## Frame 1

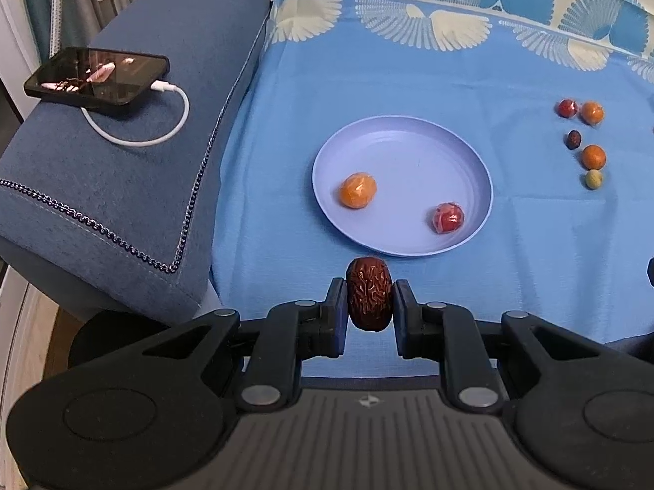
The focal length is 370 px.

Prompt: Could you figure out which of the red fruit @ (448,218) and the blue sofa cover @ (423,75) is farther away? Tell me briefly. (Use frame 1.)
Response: I think the blue sofa cover.

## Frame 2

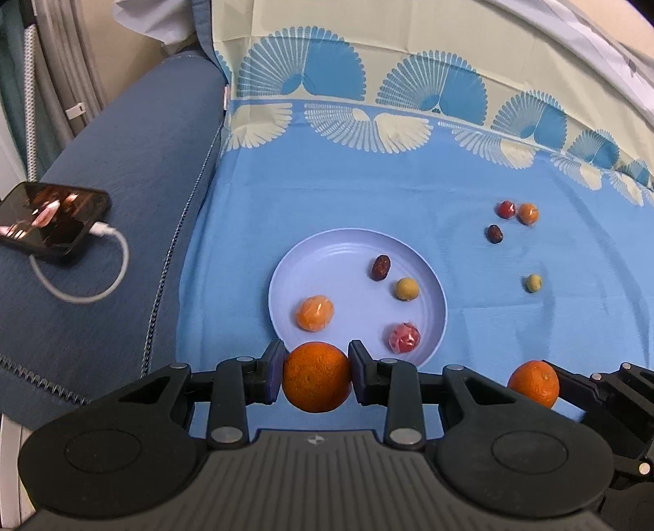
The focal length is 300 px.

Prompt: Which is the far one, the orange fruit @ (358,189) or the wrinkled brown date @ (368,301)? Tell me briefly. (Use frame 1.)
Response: The orange fruit is more distant.

